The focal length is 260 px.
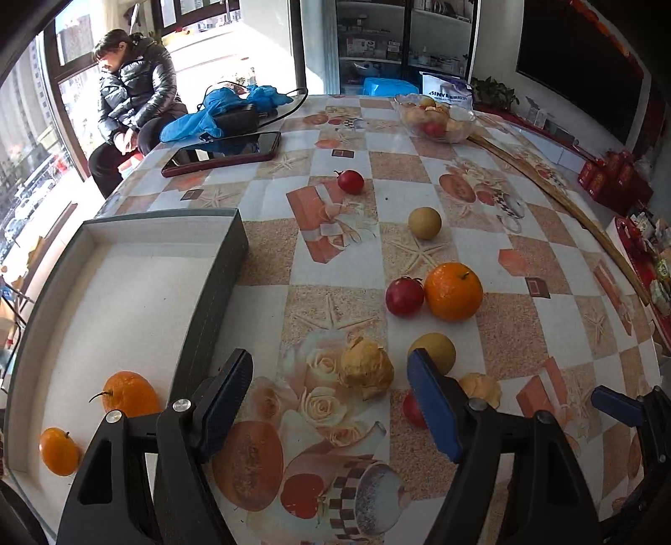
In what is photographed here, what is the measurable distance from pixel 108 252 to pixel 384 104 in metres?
0.51

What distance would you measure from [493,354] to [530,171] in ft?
1.04

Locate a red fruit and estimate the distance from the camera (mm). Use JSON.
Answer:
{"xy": [404, 297], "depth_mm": 143}

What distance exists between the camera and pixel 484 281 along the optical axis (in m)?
0.17

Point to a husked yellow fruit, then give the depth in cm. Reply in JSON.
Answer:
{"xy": [366, 372], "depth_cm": 11.4}

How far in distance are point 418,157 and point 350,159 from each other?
8.7 cm

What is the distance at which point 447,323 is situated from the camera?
0.15m

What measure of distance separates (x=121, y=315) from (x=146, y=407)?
0.10 metres

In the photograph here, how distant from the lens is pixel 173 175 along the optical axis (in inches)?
10.56

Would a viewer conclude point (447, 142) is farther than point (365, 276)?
Yes

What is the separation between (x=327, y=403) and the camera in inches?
5.01

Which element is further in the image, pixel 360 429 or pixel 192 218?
pixel 192 218

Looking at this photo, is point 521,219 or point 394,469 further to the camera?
point 521,219

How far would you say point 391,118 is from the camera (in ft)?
1.16

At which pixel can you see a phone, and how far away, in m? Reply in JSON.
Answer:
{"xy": [221, 154], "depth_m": 0.276}

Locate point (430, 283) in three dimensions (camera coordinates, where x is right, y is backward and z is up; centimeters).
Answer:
(6.0, -14.5, 0.2)

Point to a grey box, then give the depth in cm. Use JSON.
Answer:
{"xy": [217, 268], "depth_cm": 14.2}

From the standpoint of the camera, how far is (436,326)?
0.15 meters

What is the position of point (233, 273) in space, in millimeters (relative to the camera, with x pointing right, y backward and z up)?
(-65, -167, 9)

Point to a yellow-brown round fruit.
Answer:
(436, 349)

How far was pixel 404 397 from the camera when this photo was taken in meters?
0.13

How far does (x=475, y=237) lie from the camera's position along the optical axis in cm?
19.4
